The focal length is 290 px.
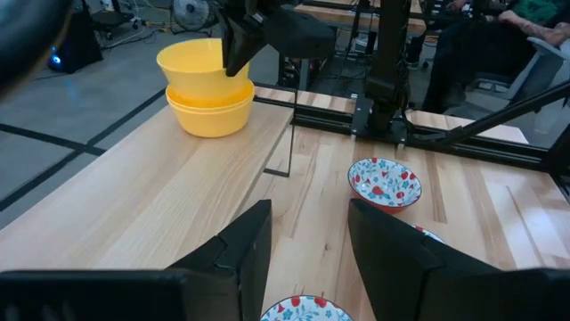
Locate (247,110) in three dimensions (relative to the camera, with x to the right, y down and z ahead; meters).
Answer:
(-0.055, -0.073, 0.398)

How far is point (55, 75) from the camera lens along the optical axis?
2732mm

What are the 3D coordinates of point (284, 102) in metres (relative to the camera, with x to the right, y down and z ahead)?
(-0.006, -0.162, 0.763)

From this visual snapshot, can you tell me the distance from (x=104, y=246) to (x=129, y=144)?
16.2cm

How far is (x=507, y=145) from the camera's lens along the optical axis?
2.106ft

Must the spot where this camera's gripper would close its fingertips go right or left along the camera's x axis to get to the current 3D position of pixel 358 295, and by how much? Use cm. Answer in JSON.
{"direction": "right", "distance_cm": 8.5}

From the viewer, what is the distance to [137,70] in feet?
9.44

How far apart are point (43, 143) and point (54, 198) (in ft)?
6.97

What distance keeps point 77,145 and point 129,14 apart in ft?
8.72

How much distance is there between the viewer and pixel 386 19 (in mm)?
486

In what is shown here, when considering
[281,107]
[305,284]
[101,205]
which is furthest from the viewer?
[281,107]

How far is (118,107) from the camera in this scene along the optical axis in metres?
2.31

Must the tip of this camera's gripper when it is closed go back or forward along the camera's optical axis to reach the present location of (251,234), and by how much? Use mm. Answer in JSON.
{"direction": "back", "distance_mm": 35}

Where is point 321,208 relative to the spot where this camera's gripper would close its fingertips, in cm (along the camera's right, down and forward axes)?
(5.1, 5.9, 39.3)

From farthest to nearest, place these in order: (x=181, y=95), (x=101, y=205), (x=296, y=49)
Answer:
1. (x=181, y=95)
2. (x=101, y=205)
3. (x=296, y=49)

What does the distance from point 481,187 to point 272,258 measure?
0.44 m

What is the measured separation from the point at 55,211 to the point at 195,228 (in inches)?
5.65

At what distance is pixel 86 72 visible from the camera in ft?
9.19

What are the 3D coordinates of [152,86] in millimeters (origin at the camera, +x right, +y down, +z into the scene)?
(-1237, -712, 2644)

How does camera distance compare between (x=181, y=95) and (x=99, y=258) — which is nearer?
(x=99, y=258)

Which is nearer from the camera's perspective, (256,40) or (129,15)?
(256,40)

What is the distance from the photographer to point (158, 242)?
0.26 metres

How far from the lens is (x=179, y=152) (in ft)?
1.20

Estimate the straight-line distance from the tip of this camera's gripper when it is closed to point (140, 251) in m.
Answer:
0.21

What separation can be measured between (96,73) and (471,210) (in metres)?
3.31

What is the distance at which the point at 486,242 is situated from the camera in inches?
18.06
